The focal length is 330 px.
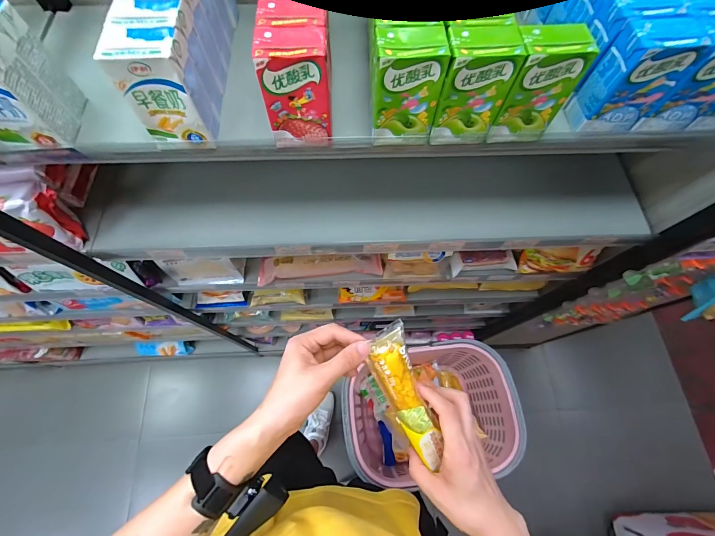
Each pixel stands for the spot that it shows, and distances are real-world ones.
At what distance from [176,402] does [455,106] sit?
1.827 m

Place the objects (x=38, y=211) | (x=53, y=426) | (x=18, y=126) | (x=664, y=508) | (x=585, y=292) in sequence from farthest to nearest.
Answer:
1. (x=53, y=426)
2. (x=664, y=508)
3. (x=585, y=292)
4. (x=38, y=211)
5. (x=18, y=126)

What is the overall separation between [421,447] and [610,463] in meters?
1.726

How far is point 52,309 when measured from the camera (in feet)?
2.730

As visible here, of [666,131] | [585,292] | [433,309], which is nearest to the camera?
[666,131]

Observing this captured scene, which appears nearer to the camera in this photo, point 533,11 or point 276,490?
point 276,490

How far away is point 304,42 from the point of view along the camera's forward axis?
11.57 inches

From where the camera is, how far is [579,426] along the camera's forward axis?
160.3 centimetres

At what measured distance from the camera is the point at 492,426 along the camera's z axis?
0.915 meters

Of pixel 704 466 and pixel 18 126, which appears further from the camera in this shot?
pixel 704 466

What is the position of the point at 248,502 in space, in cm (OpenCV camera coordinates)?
(-11.4, 24.4, 34.6)

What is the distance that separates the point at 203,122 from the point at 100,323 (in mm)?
925

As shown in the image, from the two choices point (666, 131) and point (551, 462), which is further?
point (551, 462)

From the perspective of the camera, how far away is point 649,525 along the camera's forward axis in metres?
1.208

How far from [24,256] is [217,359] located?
1.242 metres

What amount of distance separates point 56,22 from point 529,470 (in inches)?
83.02

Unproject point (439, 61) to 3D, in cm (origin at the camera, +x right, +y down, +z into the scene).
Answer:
(7.4, -18.5, 29.8)

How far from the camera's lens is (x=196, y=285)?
0.701 meters

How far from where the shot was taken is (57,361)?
53.06 inches

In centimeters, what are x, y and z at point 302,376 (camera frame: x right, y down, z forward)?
(-5.8, 11.4, 34.8)

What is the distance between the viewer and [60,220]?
48.6 centimetres

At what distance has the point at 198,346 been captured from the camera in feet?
5.189

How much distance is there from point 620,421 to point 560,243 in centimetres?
154.7
